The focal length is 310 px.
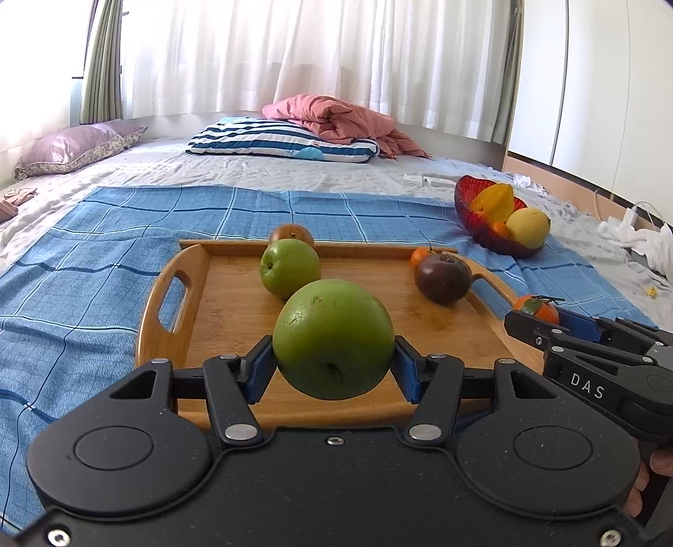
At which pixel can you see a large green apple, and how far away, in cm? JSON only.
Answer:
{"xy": [333, 339], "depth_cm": 12.0}

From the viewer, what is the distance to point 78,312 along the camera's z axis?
0.243m

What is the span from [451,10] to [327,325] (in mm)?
2011

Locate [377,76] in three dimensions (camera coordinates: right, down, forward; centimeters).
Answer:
(22.6, -100.3, 145.1)

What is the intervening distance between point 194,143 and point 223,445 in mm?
1188

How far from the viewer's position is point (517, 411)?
0.062 m

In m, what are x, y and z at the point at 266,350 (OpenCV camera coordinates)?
(-0.028, 0.036, 0.126)

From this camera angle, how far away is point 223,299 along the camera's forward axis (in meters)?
0.299

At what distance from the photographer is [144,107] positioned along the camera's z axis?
4.290 feet

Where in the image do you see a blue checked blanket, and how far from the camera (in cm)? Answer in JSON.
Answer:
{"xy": [105, 269], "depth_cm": 30.6}

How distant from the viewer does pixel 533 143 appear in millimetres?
1320

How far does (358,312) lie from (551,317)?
0.151 m

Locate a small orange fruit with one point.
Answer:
(421, 255)

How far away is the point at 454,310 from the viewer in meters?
0.330

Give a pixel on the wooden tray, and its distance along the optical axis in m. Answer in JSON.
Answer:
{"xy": [236, 314], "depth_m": 0.281}

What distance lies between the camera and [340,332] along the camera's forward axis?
0.395 feet

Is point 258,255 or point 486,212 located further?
point 486,212

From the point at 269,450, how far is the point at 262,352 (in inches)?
2.67

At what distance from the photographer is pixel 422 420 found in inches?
2.58

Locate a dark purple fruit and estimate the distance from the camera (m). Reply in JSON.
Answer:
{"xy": [443, 277], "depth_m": 0.320}

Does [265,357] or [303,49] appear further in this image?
[303,49]

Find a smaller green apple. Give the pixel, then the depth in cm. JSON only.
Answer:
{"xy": [289, 267], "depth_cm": 28.2}

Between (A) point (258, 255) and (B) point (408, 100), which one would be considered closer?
(A) point (258, 255)
